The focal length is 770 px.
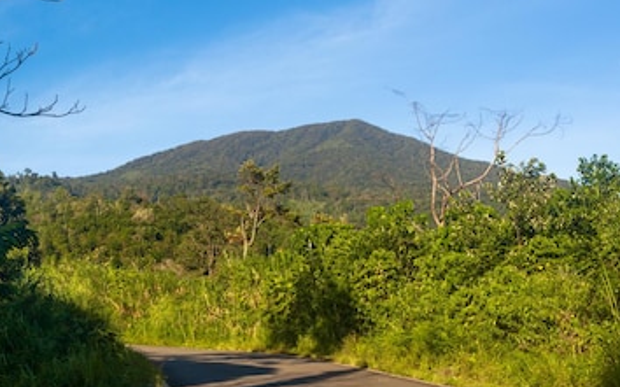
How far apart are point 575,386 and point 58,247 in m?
67.0

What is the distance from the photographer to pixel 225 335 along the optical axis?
3423cm

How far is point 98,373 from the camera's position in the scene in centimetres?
1248

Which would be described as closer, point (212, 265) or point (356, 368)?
point (356, 368)

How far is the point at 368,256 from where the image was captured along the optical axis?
24303 millimetres

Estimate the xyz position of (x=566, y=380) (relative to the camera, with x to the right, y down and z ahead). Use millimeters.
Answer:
(4257, 3130, 13039)

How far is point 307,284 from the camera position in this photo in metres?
27.6

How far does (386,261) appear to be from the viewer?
23.2 metres

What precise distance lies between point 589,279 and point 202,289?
81.1 feet

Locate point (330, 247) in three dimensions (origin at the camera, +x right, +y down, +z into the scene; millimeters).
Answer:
(690, 1915, 27062)

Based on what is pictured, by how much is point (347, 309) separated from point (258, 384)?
362 inches

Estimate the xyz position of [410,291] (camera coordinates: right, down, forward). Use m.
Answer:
(2.72, 2.68, 21.12)

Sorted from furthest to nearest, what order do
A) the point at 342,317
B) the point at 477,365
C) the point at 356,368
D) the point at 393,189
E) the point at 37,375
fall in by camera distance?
1. the point at 393,189
2. the point at 342,317
3. the point at 356,368
4. the point at 477,365
5. the point at 37,375

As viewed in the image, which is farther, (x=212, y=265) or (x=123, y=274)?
(x=212, y=265)

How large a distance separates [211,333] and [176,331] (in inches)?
105

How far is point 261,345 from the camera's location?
31.0 meters

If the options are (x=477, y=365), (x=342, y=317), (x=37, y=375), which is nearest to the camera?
(x=37, y=375)

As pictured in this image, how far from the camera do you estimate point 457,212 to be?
2060 cm

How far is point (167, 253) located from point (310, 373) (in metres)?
59.2

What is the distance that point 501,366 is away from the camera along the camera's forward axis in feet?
50.7

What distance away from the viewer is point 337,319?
25.3m

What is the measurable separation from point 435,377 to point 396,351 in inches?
122
